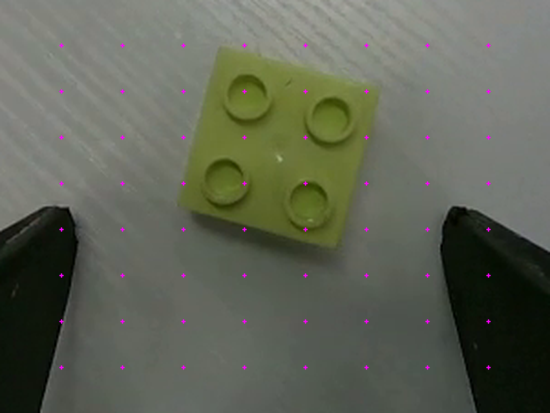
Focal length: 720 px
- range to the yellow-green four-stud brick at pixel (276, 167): 0.133 meters.
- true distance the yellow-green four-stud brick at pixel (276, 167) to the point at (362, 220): 0.029 meters.
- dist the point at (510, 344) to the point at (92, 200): 0.087 meters.
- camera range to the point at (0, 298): 0.111 meters.
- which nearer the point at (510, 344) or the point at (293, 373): The point at (510, 344).
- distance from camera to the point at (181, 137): 0.151 meters.
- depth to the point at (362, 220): 0.153 meters.
